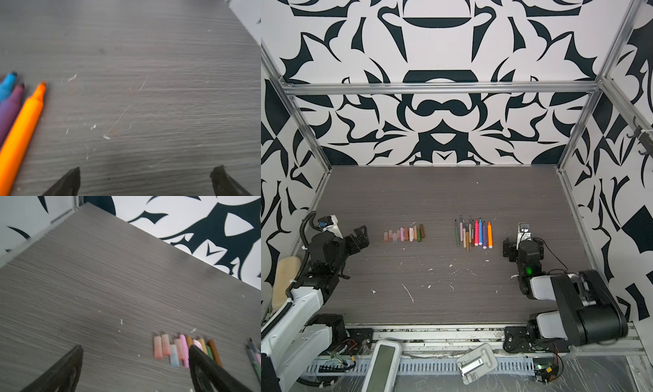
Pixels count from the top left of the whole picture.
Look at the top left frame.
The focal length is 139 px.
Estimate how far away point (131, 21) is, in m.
0.287
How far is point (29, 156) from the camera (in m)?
0.134
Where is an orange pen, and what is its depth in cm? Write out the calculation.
Pixel: (10, 148)
Edge pixels: (1, 148), (22, 159)
Apparent span = √((22 − 1)² + (159 − 148)²) = 24 px
Physical span ≈ 2.1 cm
Distance = focal length × physical span ÷ apparent span = 139 × 2.1 ÷ 24 = 12.2 cm
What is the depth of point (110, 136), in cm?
15.3
